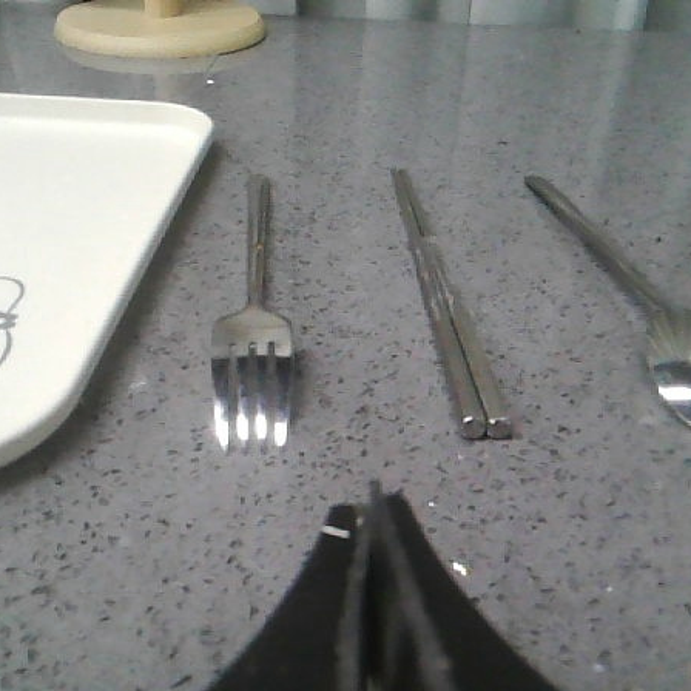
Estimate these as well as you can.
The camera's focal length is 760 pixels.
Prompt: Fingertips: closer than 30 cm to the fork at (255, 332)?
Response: Yes

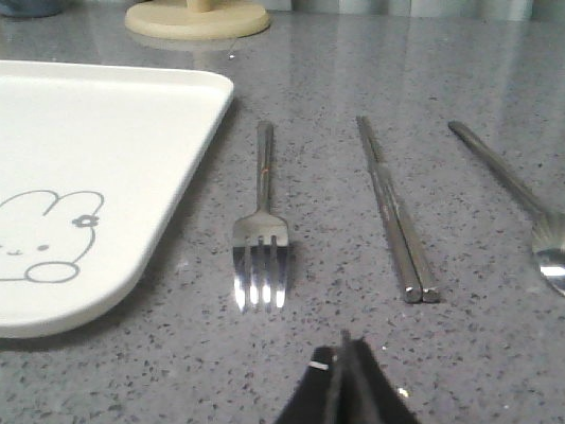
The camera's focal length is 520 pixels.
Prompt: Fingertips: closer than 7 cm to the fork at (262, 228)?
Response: No

